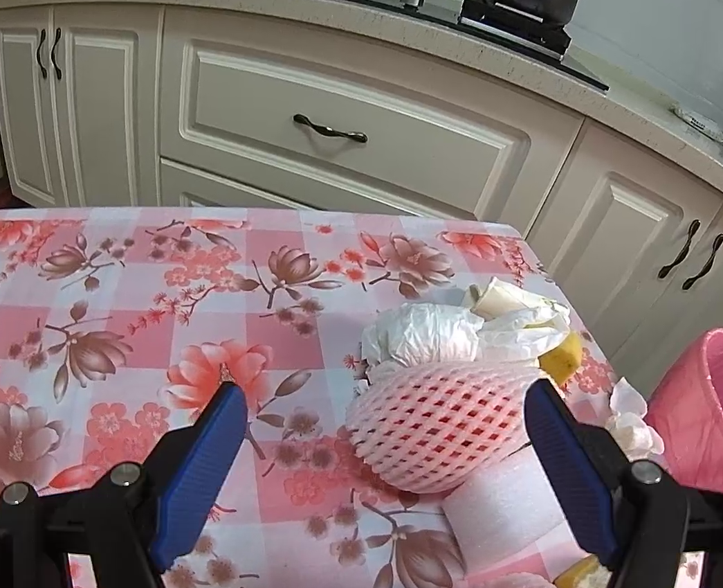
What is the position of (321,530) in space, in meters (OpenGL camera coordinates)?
(-0.025, -0.139, -0.224)

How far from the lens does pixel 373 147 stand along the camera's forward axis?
2.169 ft

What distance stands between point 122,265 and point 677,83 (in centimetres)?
131.1

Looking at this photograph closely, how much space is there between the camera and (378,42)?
54.0 cm

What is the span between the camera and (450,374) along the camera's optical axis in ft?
0.736

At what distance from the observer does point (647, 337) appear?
718mm

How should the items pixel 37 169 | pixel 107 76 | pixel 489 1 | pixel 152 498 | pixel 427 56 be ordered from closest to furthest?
1. pixel 152 498
2. pixel 427 56
3. pixel 489 1
4. pixel 107 76
5. pixel 37 169

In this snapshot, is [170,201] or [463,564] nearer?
[463,564]

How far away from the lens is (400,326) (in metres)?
0.269

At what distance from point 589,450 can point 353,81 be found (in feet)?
2.086

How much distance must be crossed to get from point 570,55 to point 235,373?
1079mm

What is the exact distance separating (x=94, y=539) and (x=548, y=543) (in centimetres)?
28.0

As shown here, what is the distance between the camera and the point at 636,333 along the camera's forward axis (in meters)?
0.722

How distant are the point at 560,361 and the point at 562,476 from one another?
0.248 m

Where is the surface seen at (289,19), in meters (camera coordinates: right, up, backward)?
(-0.116, 0.416, -0.548)

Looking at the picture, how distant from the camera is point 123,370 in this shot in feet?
0.877

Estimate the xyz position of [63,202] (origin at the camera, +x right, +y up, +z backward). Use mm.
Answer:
(-865, 251, -996)

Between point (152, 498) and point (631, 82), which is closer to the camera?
point (152, 498)

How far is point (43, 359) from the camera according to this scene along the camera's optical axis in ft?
0.825

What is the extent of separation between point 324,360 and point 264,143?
0.528 meters

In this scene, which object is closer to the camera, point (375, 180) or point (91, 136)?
point (375, 180)

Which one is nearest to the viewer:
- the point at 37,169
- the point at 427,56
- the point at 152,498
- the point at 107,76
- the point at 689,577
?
the point at 152,498

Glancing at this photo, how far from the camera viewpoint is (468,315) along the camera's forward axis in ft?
0.896
